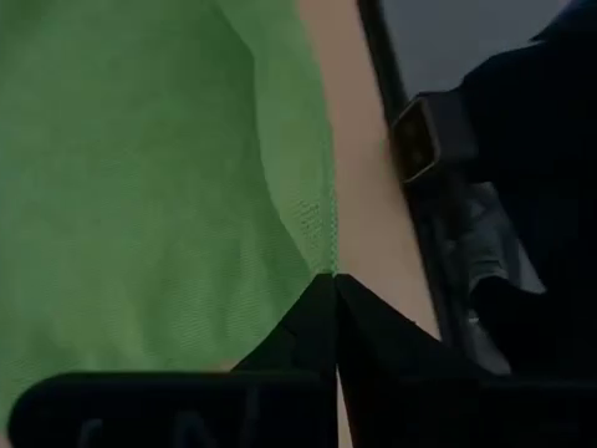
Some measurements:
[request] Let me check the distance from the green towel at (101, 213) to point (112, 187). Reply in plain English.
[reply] The distance is about 0.7 inches.
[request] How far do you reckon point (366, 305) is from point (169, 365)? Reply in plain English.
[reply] 7.1 inches
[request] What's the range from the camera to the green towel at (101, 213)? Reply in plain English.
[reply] About 9.7 inches from the camera.
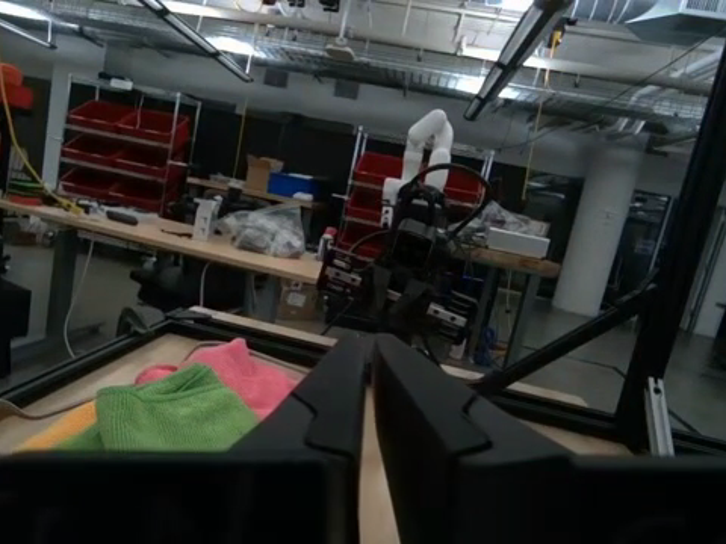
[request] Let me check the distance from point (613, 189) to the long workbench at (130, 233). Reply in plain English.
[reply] The distance is about 186.7 inches.
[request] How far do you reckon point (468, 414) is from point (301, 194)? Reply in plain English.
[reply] 177.2 inches
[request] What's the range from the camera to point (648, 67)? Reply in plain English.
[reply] About 166.6 inches from the camera.
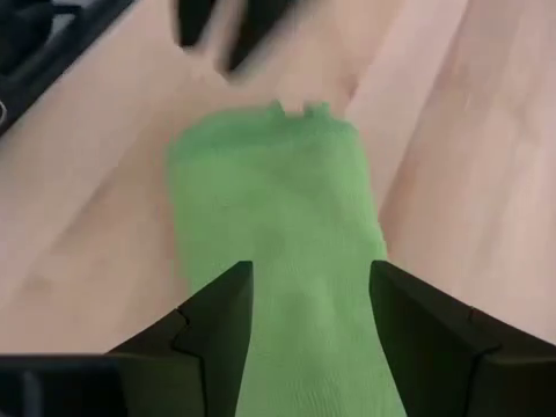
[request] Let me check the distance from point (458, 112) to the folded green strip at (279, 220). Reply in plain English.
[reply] The distance is about 5.9 inches.
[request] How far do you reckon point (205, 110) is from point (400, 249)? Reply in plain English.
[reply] 5.3 inches
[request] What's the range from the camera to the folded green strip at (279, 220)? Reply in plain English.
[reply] About 7.5 inches from the camera.
